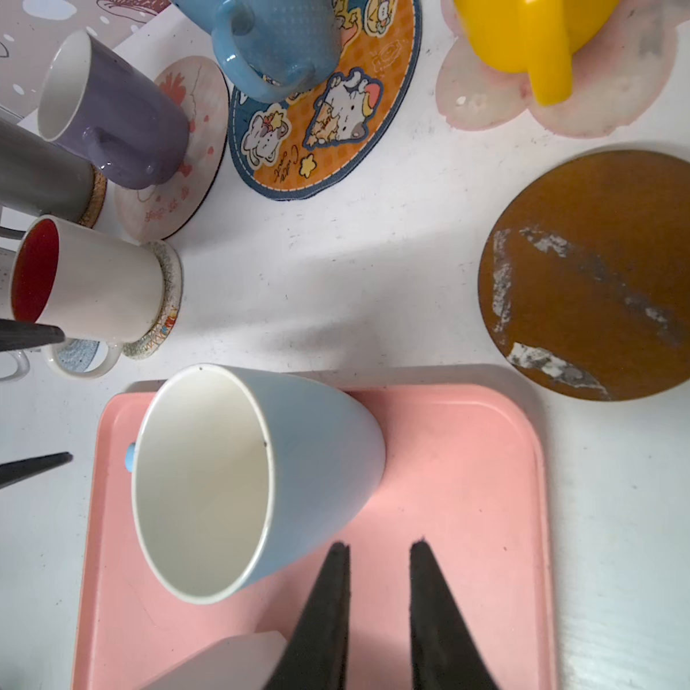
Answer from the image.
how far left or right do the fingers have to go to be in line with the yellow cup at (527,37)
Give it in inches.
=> right 2.2 in
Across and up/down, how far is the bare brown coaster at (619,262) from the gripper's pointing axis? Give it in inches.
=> right 4.2 in, then up 1.6 in
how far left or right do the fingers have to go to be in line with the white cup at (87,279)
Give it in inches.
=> left 8.6 in
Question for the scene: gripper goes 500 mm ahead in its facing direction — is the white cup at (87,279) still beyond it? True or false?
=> false
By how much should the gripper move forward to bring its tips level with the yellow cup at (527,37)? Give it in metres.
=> 0.114 m
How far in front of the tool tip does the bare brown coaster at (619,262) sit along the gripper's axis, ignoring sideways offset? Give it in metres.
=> 0.108 m
